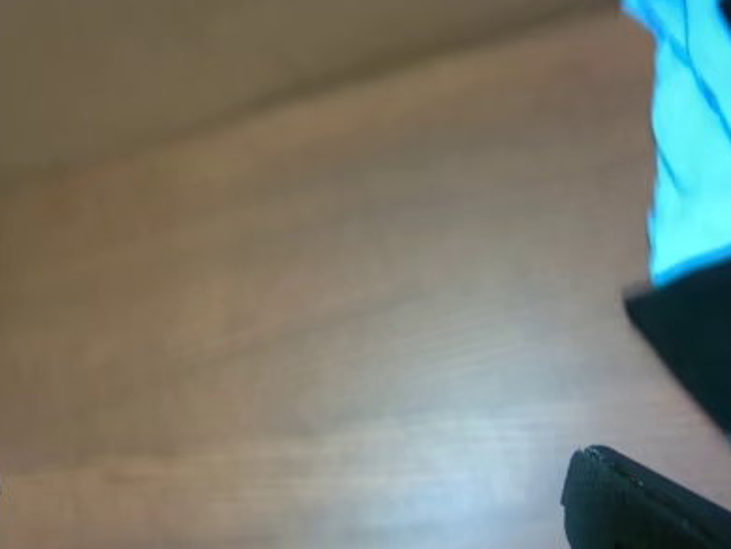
point (397,166) depth value - 62.4 centimeters
farther from camera (point (327,57) vs point (436,501)) - point (327,57)
distance camera to point (553,220) - 56.7 centimeters
